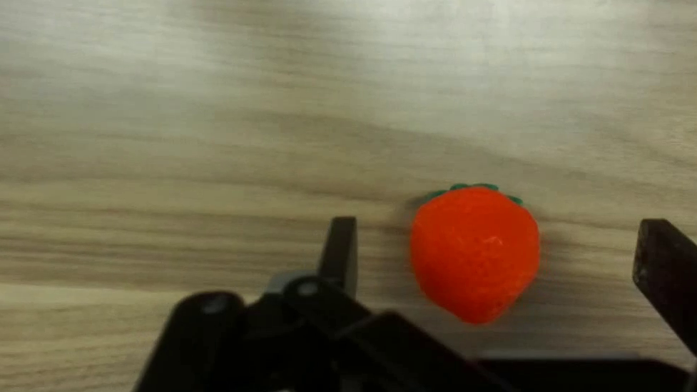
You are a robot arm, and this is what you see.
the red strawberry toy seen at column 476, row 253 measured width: 4.4 centimetres
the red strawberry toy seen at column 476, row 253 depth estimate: 16.9 centimetres
